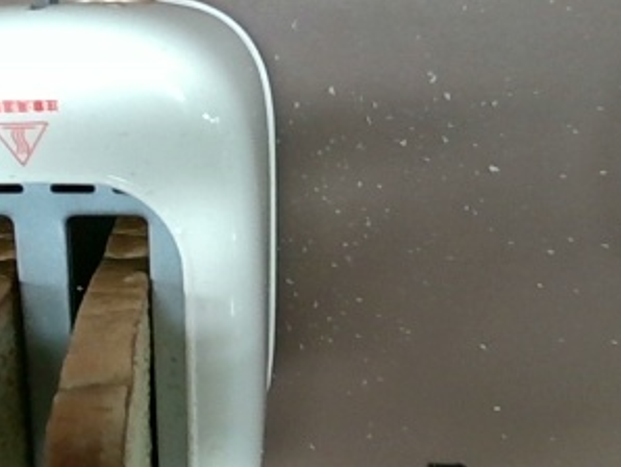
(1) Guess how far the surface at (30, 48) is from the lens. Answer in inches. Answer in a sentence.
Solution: The distance between the lens and the surface at (30, 48) is 8.7 in.
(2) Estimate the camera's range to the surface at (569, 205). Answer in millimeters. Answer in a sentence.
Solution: Seen from the camera, the surface at (569, 205) lies at a depth of 407 mm.
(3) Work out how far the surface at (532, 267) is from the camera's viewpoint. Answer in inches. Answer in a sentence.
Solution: The surface at (532, 267) sits 16.4 in from the camera.
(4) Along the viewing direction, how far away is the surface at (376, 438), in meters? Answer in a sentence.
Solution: The surface at (376, 438) has a depth from the camera of 0.440 m.
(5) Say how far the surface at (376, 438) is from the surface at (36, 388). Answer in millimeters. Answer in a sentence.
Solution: The straight-line distance between the surface at (376, 438) and the surface at (36, 388) is 229 mm.
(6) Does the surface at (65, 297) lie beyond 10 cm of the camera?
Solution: yep
